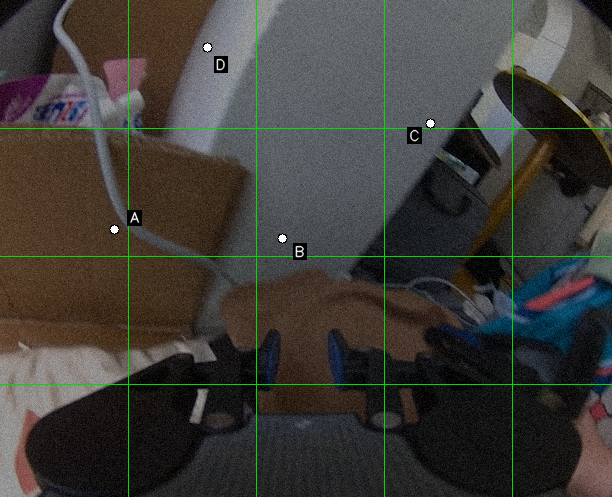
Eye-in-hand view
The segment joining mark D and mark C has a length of 27.3cm.
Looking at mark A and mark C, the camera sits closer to mark A.
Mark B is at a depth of 28.7cm.
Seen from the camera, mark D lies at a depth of 26.5cm.
